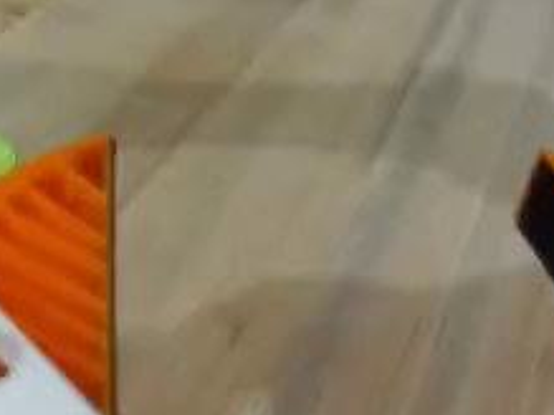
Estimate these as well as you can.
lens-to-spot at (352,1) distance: 63.5 centimetres
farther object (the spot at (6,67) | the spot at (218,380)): the spot at (6,67)
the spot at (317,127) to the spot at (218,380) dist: 18.7 centimetres
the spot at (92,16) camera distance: 56.1 centimetres
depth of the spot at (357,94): 54.5 centimetres
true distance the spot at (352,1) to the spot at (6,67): 25.1 centimetres
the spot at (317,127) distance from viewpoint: 51.0 centimetres
